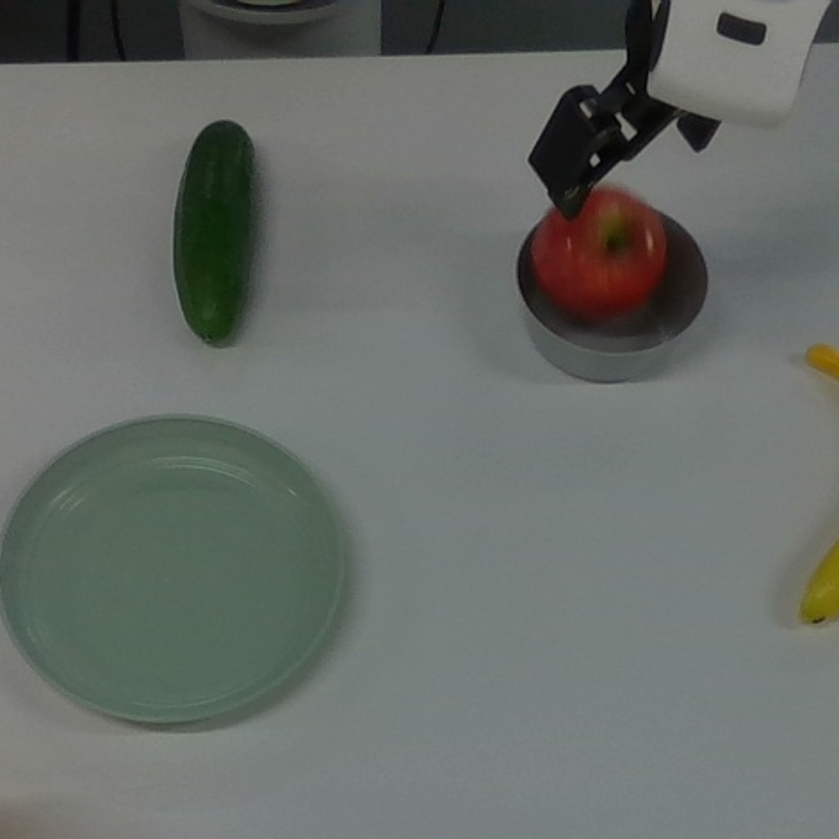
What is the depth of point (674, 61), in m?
0.691
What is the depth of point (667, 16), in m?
0.693
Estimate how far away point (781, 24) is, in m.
0.693
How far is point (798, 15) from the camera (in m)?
0.694
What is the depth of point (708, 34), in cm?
69.0
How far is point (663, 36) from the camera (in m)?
0.697
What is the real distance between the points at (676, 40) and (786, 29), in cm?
4.9
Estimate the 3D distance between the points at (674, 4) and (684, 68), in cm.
2.9
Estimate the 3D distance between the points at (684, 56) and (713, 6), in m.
0.025
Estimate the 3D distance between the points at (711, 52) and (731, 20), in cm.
1.7
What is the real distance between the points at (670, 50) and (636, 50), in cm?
9.1
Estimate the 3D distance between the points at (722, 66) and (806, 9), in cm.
4.6
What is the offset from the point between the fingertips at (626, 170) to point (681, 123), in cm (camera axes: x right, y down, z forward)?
3.3, -2.9, 0.7
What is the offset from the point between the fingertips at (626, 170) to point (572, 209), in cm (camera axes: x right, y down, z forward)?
-3.3, 2.9, -2.3
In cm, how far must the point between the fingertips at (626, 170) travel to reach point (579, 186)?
5.7
